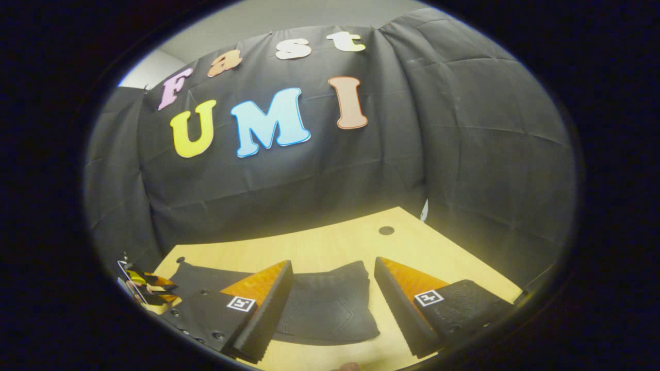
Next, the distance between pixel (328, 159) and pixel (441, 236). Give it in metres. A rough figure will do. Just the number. 0.60
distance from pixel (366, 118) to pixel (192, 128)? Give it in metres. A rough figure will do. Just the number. 0.92
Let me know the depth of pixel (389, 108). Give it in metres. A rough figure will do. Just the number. 0.67
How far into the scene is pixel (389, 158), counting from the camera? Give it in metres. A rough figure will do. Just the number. 0.78
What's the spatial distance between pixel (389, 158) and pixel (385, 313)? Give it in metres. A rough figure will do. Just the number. 0.75
